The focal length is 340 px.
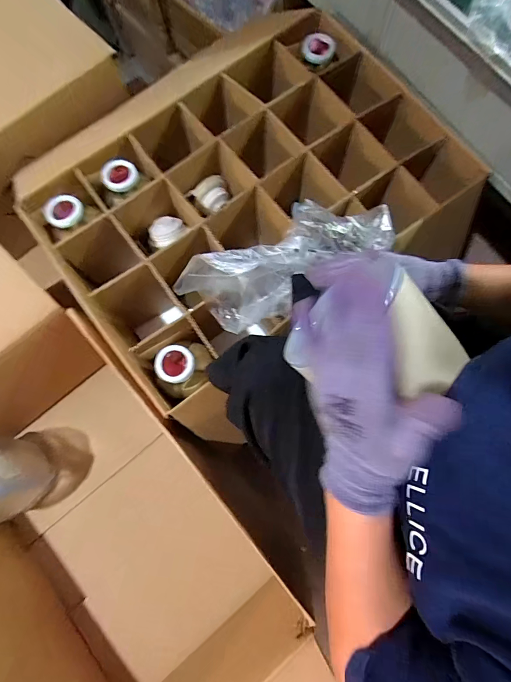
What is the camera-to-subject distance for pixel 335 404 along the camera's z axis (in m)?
0.24

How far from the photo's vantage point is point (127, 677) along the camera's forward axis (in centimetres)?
70.1

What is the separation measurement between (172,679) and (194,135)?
1050 mm

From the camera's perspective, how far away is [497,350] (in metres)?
0.30

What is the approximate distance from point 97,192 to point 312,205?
417mm

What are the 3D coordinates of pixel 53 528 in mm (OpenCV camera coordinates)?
(-455, 422, 768)

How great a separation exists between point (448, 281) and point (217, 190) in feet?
1.52

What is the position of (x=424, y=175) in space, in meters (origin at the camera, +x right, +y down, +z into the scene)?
(0.324, -0.317, 0.649)

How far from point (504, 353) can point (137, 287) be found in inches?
21.19

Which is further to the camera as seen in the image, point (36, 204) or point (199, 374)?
point (36, 204)

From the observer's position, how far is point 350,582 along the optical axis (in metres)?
0.27

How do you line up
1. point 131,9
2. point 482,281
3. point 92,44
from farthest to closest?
point 131,9
point 92,44
point 482,281

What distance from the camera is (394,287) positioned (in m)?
0.29

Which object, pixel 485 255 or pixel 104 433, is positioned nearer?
pixel 104 433

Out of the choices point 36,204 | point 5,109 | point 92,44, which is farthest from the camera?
point 5,109

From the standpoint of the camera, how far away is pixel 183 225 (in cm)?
69.8

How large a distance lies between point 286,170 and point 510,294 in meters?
0.40

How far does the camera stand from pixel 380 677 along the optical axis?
0.24 metres

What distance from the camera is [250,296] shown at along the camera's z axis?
536 mm

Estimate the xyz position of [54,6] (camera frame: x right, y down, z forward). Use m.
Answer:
(-0.434, -0.723, 0.766)

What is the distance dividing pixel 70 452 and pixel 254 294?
0.61 metres

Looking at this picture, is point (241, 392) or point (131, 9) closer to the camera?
point (241, 392)

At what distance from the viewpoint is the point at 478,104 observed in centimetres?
55.0
